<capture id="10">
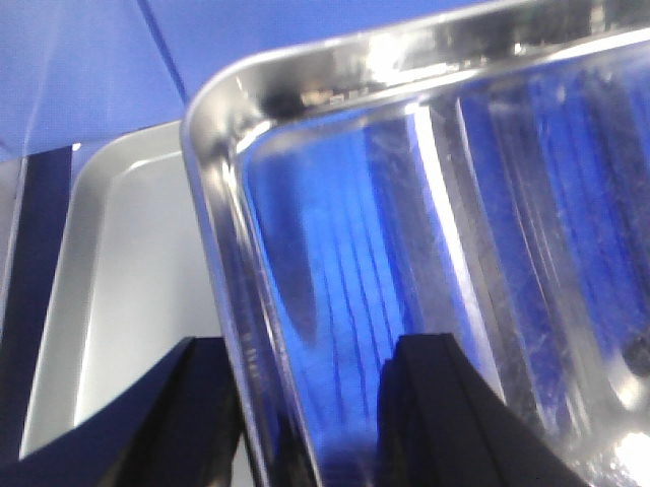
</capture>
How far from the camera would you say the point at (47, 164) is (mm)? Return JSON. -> {"answer_mm": 292}
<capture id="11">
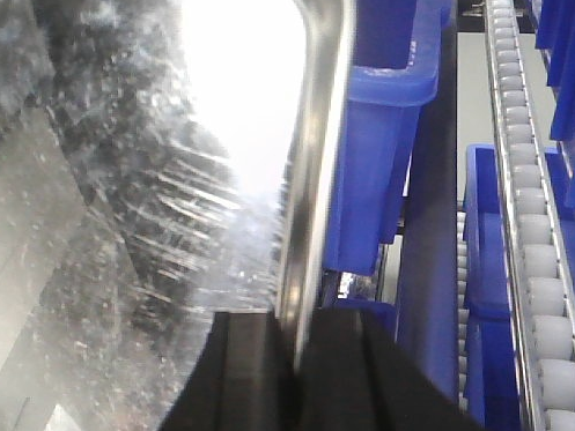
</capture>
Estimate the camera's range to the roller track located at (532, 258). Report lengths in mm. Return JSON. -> {"answer_mm": 449}
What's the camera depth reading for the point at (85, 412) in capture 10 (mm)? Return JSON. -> {"answer_mm": 227}
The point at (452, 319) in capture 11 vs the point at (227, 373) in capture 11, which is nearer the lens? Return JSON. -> {"answer": "point at (227, 373) in capture 11"}
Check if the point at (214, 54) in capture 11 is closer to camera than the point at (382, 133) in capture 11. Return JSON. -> {"answer": true}
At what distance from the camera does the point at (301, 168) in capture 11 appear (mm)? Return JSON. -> {"answer_mm": 153}
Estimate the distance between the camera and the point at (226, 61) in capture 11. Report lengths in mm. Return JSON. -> {"answer_mm": 174}
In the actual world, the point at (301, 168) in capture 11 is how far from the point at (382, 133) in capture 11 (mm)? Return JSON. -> {"answer_mm": 183}
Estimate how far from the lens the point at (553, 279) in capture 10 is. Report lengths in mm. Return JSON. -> {"answer_mm": 184}
